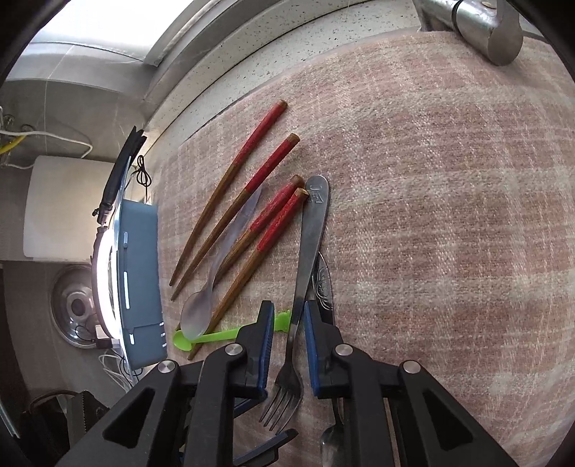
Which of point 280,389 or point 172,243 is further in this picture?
point 172,243

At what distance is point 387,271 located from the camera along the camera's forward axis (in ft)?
0.318

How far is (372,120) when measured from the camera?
99mm

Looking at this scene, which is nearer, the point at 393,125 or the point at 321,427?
the point at 393,125

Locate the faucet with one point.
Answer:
(492, 29)

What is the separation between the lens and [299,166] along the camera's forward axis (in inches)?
5.08

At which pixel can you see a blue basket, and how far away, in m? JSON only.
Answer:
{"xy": [140, 287], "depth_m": 0.258}

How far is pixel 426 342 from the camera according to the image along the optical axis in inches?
3.27

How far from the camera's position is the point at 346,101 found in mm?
108

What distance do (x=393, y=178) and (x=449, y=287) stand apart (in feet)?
0.188

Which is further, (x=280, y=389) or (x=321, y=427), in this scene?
(x=280, y=389)

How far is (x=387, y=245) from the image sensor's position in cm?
9.7

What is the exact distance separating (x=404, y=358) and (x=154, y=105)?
51.9cm

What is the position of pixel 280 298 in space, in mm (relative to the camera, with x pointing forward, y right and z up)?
(138, -6, -31)

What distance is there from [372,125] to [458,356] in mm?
125

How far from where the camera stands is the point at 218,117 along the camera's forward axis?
18.3cm

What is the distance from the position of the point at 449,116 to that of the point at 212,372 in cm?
15.1

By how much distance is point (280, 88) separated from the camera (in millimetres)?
137

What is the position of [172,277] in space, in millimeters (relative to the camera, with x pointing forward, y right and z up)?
(222, -130, -31)
